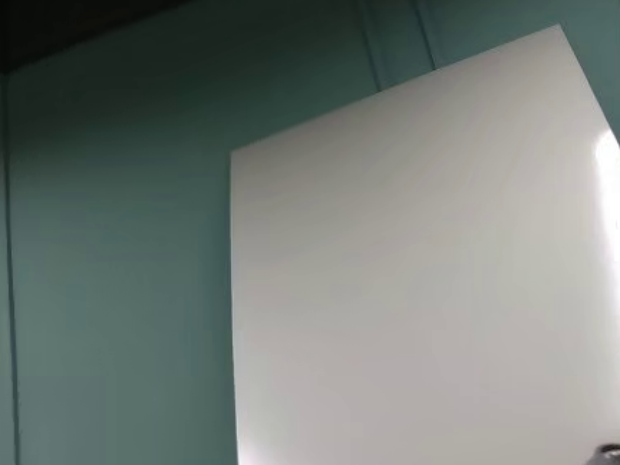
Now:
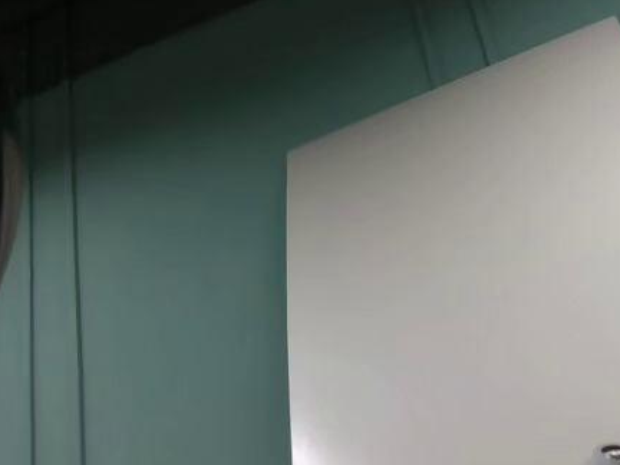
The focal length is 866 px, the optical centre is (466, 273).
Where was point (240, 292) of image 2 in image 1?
[182, 294]
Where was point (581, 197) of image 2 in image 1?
[528, 200]
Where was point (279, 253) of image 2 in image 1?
[222, 254]
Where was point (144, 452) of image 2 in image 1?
[81, 458]
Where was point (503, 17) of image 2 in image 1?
[449, 22]
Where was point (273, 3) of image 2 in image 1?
[216, 2]
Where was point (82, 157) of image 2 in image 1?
[15, 155]
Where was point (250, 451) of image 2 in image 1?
[192, 455]
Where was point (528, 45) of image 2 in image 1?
[475, 50]
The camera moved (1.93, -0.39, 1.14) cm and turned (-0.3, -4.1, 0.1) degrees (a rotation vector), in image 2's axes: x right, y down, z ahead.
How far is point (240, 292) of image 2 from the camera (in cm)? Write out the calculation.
Same point in image 1: (182, 294)
Lens distortion: small
With the camera's turn undone = (182, 294) rotated by (0.3, 4.1, -0.1) degrees = (249, 290)
Shift in x = 249 - 240 = 9 px, too small to triangulate
Estimated depth ≈ 196.0 cm
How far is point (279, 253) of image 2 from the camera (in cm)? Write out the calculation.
Same point in image 1: (222, 254)
Lens distortion: small
With the camera's turn undone = (222, 254) rotated by (0.3, 4.1, -0.1) degrees = (288, 250)
Shift in x = 288 - 279 = 9 px, too small to triangulate
Estimated depth ≈ 196.5 cm
